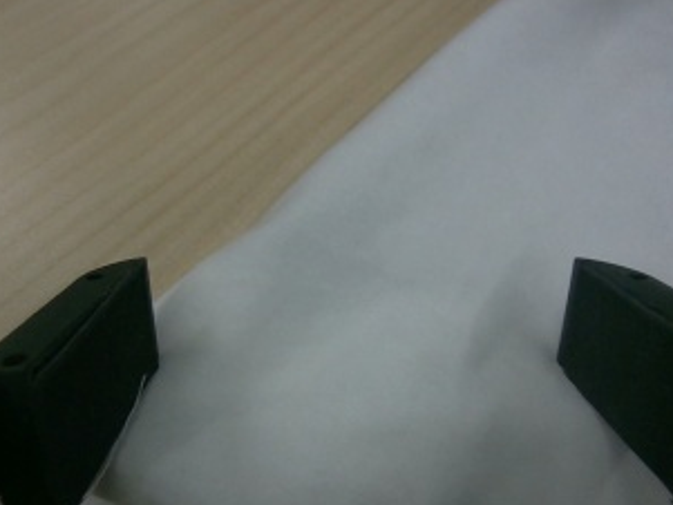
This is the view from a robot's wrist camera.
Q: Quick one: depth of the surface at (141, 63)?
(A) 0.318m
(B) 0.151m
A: B
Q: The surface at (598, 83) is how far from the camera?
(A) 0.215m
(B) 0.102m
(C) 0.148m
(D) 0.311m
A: C
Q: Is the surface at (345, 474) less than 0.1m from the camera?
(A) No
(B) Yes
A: B
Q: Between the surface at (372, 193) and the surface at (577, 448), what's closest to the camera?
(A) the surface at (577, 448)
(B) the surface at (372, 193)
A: A
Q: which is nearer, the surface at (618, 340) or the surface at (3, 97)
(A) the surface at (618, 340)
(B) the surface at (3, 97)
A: A
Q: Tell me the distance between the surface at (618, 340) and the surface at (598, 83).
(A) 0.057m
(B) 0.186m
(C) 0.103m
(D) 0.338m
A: C
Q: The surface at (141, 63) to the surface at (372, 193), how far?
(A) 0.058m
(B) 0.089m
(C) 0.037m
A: B
